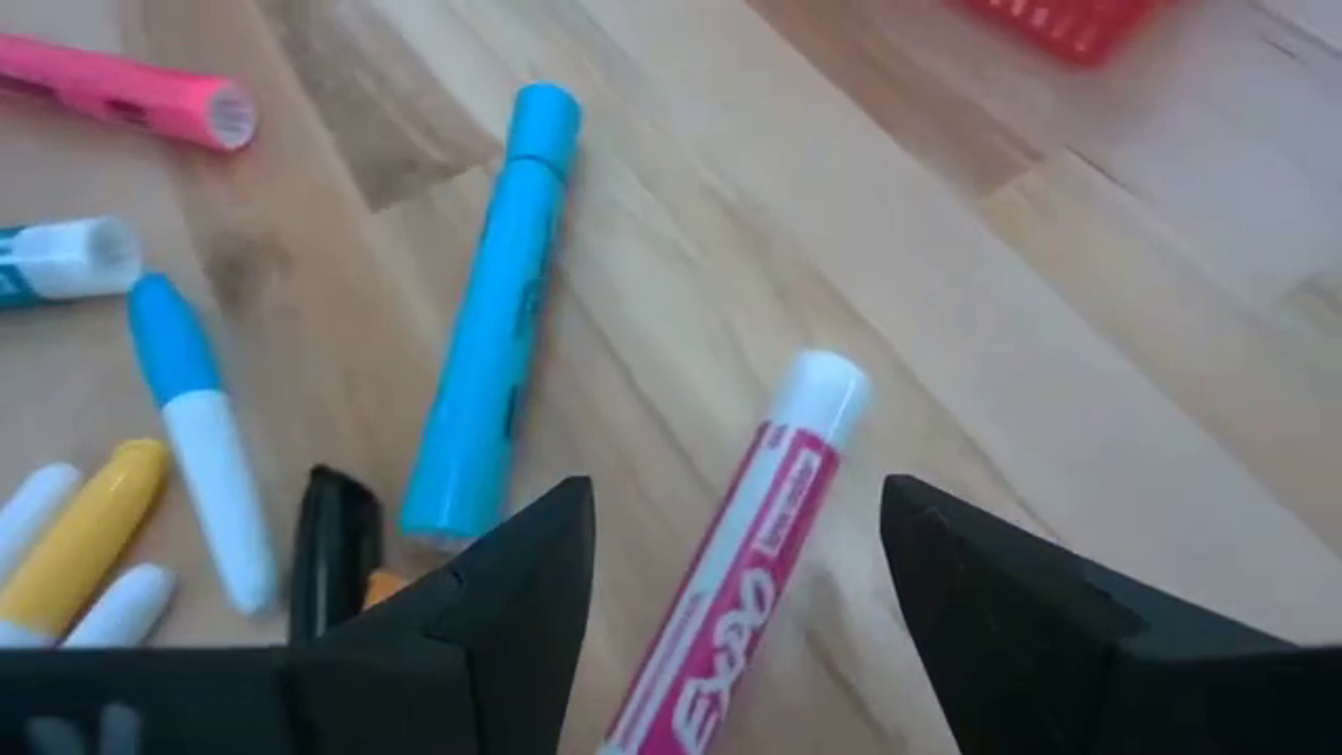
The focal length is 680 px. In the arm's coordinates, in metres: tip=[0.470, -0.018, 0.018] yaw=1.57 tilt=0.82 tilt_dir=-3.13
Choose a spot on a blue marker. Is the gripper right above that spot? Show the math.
Blue marker: at (458, 479)
Where the gripper would land: (732, 524)
Error right in the image ≈ -0.052 m
Error up in the image ≈ 0.009 m
Image right, in the arm's axes = (cos(yaw), sin(yaw)) = (cos(1.57), sin(1.57)) = (0.001, 1.000)
Image up, in the arm's axes = (-sin(yaw), cos(yaw)) = (-1.000, 0.001)
Move = error right · image right + error up · image up = -0.052 · (0.001, 1.000) + 0.009 · (-1.000, 0.001) = (-0.009, -0.052) m
Goal = tip + move = (0.470, -0.018) + (-0.009, -0.052) = (0.461, -0.070) m
Length of the move = √((-0.009)² + (-0.052)²) = 0.053 m
Lined up (within 0.02 m)? 0.053 ≥ 0.02, so no
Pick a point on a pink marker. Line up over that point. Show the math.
Pink marker: at (678, 699)
Where the gripper would land: (732, 524)
Error right in the image ≈ -0.009 m
Error up in the image ≈ -0.029 m
Image right, in the arm's axes = (cos(yaw), sin(yaw)) = (cos(1.57), sin(1.57)) = (0.001, 1.000)
Image up, in the arm's axes = (-sin(yaw), cos(yaw)) = (-1.000, 0.001)
Move = error right · image right + error up · image up = -0.009 · (0.001, 1.000) + (-0.029) · (-1.000, 0.001) = (0.029, -0.009) m
Goal = tip + move = (0.470, -0.018) + (0.029, -0.009) = (0.499, -0.027) m
Length of the move = √(0.029² + (-0.009)²) = 0.030 m
Lined up before moving (within 0.02 m)? 0.030 ≥ 0.02, so no
